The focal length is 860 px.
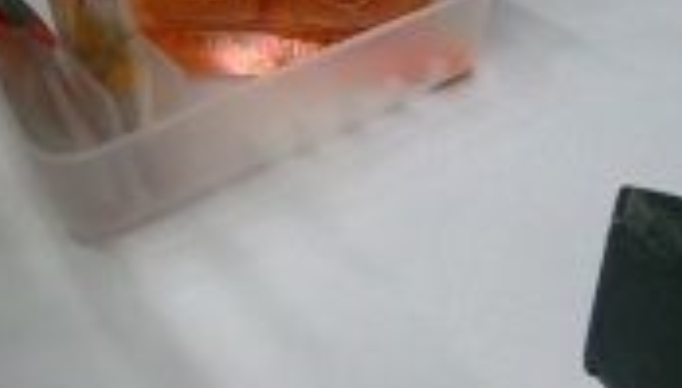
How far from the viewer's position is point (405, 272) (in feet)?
1.064

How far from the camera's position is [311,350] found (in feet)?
0.976

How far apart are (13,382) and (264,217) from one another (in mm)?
119

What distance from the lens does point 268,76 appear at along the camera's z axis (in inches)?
13.16

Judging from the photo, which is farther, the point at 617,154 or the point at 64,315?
the point at 617,154

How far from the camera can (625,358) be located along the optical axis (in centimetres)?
8.9

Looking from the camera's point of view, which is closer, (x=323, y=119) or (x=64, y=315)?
(x=64, y=315)

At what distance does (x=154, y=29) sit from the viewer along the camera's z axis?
0.419 meters

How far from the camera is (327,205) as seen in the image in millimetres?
354

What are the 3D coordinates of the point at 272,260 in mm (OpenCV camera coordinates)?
(-27, 26, 330)

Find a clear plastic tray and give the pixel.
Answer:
[213,127]

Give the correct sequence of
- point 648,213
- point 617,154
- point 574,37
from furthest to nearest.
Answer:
1. point 574,37
2. point 617,154
3. point 648,213

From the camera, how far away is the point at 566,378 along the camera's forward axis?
0.947ft

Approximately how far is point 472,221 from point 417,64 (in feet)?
0.270

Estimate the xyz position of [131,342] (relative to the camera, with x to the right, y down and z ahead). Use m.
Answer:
(-0.076, 0.054, 0.301)

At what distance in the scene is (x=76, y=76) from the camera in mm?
310

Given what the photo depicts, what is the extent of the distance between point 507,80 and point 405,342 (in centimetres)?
16.5

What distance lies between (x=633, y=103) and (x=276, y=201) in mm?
162
